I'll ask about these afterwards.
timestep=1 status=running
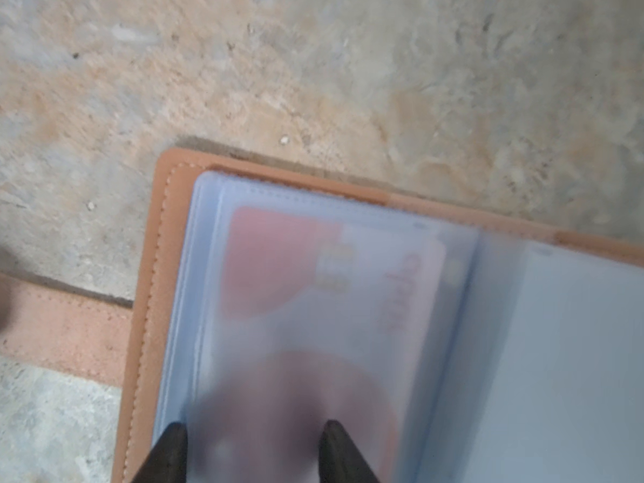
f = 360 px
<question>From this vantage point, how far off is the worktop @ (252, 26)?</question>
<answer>The worktop @ (252, 26) sits about 3.5 inches away.</answer>
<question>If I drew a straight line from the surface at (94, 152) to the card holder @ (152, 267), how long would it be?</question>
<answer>Looks like 1.3 inches.</answer>
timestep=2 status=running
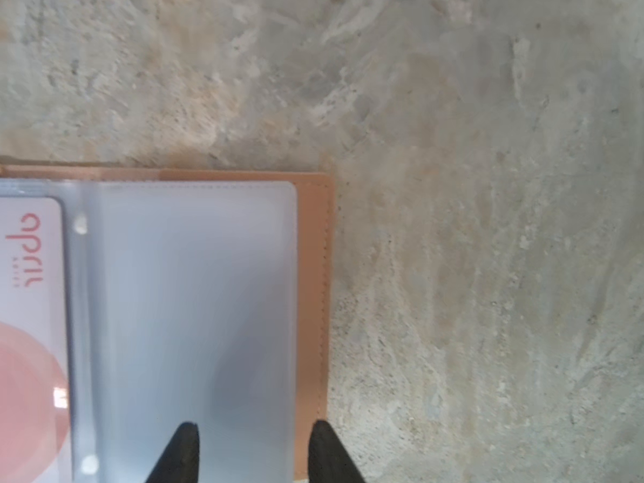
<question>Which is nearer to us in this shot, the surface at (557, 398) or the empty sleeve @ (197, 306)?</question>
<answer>Closer: the empty sleeve @ (197, 306)</answer>
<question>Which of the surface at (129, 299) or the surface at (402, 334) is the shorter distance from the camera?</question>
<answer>That's the surface at (129, 299).</answer>
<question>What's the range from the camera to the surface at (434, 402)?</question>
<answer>About 6.6 inches.</answer>
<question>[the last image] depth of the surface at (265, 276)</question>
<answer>4.9 inches.</answer>
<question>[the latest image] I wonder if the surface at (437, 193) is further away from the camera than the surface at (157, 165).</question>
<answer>yes</answer>
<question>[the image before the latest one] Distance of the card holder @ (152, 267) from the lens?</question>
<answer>That's 3.6 inches.</answer>
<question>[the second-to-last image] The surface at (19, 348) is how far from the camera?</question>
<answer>Roughly 3.4 inches.</answer>
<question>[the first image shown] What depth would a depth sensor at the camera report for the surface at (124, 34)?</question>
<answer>That's 3.2 inches.</answer>
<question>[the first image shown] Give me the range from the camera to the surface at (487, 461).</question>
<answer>Close to 4.4 inches.</answer>
